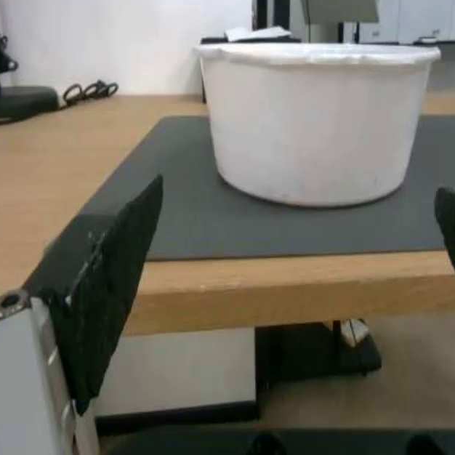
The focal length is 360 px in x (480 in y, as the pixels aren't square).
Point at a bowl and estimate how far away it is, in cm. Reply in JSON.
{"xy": [317, 120], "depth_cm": 26.8}
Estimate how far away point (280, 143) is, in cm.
27.8
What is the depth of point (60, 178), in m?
0.369
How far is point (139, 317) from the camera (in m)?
0.226
